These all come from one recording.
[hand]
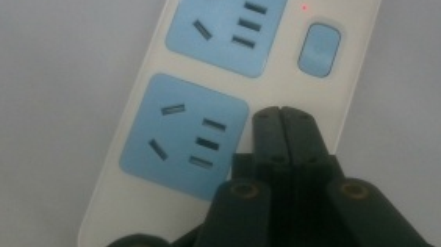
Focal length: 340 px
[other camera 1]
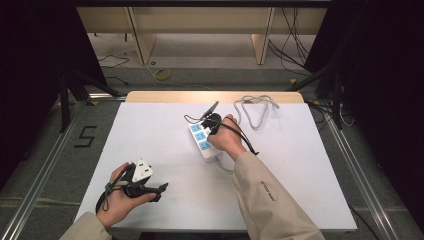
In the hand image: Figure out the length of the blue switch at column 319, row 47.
I'd say 1.8 centimetres.
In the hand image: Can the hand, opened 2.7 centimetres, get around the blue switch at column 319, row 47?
Yes.
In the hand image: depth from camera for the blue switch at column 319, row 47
Its depth is about 11.5 centimetres.
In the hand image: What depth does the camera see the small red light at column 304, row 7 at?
The small red light at column 304, row 7 sits about 11.6 centimetres away.
